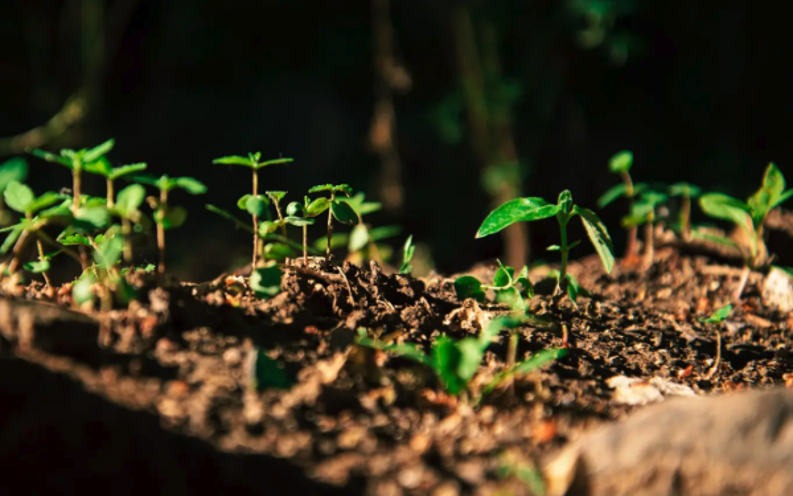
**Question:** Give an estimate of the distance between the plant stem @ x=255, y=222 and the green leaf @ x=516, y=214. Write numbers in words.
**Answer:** seven centimetres

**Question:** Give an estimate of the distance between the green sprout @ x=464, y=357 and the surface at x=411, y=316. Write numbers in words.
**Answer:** four centimetres

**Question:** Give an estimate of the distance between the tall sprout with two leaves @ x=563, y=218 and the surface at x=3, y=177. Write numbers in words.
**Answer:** fifteen centimetres

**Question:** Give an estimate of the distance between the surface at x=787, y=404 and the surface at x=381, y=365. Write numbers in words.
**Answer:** ten centimetres

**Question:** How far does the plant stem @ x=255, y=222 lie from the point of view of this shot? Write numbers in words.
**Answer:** twenty-nine centimetres

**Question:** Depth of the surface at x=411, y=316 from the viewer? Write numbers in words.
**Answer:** thirty centimetres

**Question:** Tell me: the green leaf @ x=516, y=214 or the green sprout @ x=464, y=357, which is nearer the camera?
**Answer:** the green sprout

